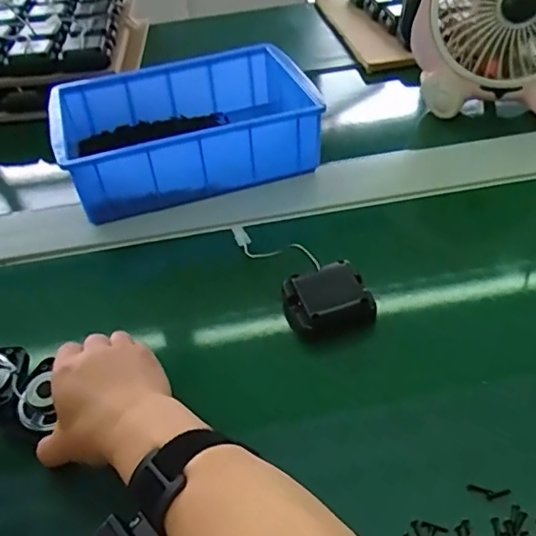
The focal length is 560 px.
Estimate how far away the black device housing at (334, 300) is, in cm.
50.5
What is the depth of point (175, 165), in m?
0.638
